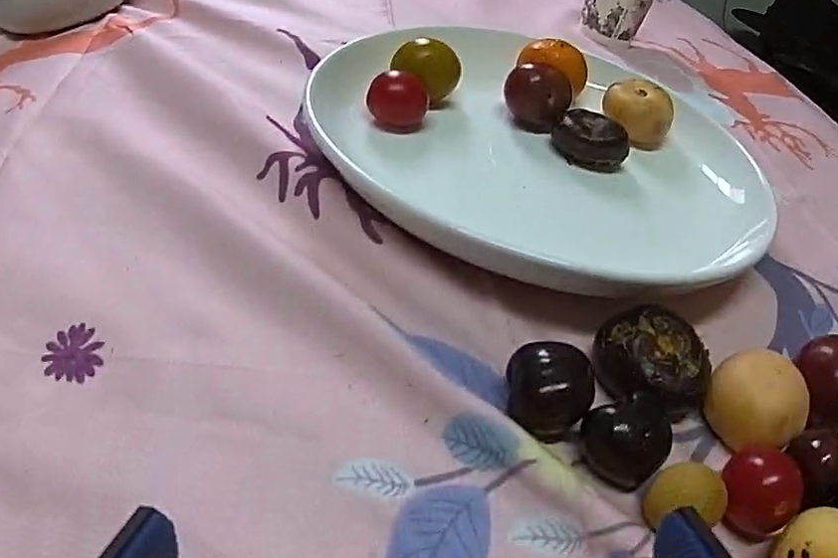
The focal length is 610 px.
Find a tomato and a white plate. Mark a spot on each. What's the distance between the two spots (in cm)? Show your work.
Tomato: at (399, 99), depth ≈ 30.3 cm
White plate: at (687, 217), depth ≈ 30.6 cm
Gap in the image plane ≈ 16.7 cm
Depth gap = 30.6 − 30.3 = 0.3 cm
Distance = √(gap in the image plane² + depth gap²) = √(16.7² + 0.3²) = 16.7 cm
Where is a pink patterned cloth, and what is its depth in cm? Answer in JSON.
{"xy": [56, 284], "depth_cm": 21.8}
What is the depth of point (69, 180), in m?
0.264
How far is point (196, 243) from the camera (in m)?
0.244
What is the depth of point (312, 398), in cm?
20.2
